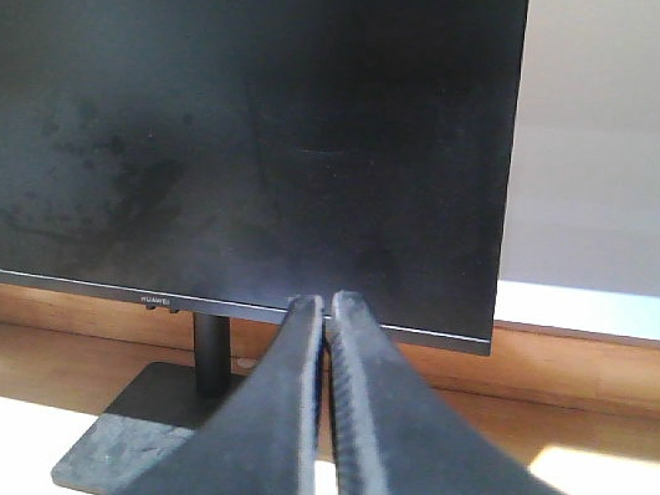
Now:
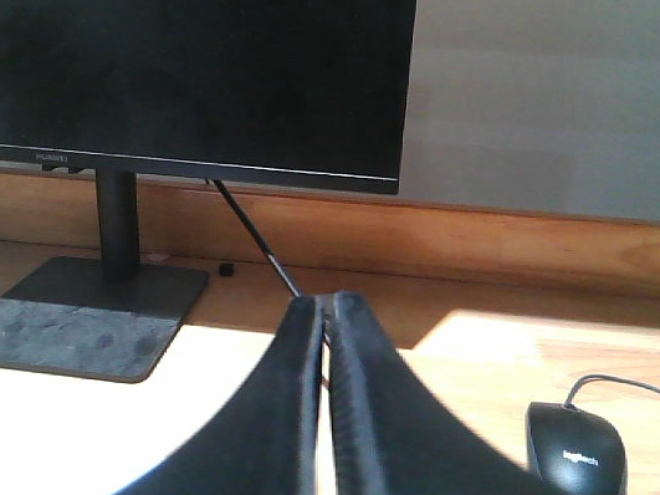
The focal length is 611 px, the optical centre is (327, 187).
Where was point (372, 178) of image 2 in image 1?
[465, 338]
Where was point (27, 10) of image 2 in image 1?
[137, 169]
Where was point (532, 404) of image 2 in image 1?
out of view
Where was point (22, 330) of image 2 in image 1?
[124, 454]
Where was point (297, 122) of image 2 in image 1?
[388, 279]
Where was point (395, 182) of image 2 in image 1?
[488, 343]
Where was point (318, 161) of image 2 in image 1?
[409, 316]
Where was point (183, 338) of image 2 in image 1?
hidden
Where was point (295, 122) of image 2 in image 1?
[385, 279]
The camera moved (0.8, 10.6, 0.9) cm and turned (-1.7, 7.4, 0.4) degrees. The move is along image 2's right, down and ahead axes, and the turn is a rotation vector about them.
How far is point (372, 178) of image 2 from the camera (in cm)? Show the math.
Same point in image 1: (465, 338)
Lens distortion: small
With the camera's turn undone = (465, 338) rotated by (1.7, -7.4, -0.4) degrees = (384, 315)
Shift in y = 315 − 178 = 137 px
Pixels from centre = 315 − 187 = 128 px
Depth = (focal length × move down − pixels from centre × move ahead) / shift = (611 × 10.6 − 128 × 0.9) / 137 = (6476.6 − 115.2) / 137 = 6361.4 / 137 = 46.4 cm
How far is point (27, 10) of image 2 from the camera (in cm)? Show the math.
Same point in image 1: (137, 169)
Lens distortion: small
With the camera's turn undone = (137, 169) rotated by (1.7, -7.4, -0.4) degrees = (46, 151)
Shift in y = 151 − 10 = 141 px
Pixels from centre = 151 − 187 = -36 px
Depth = (focal length × move down − pixels from centre × move ahead) / shift = (611 × 10.6 − (-36) × 0.9) / 141 = (6476.6 − (-32.4)) / 141 = 6509 / 141 = 46.2 cm
